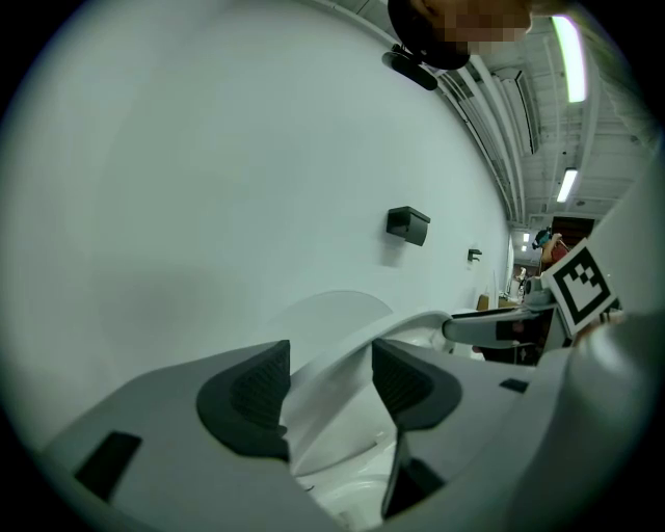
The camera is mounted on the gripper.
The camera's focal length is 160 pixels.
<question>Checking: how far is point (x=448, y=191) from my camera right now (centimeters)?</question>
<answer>86.5 cm</answer>
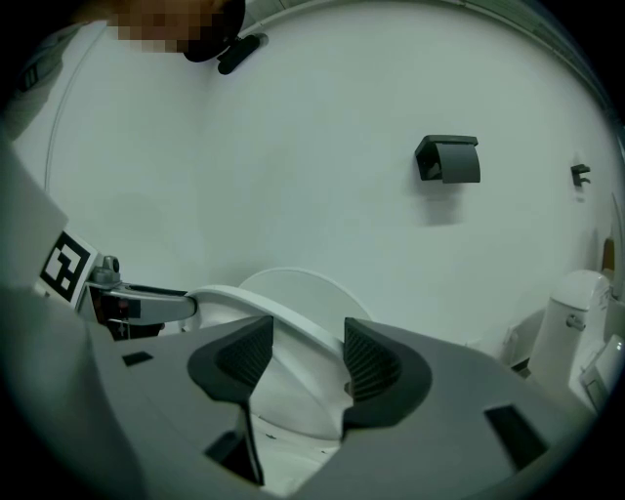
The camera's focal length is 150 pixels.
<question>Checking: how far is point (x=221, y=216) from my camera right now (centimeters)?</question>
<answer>64.7 cm</answer>
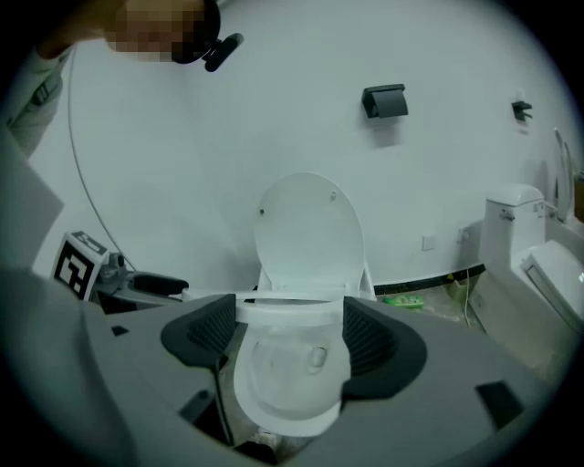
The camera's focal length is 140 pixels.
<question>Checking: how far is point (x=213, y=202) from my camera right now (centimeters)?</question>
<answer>91.5 cm</answer>
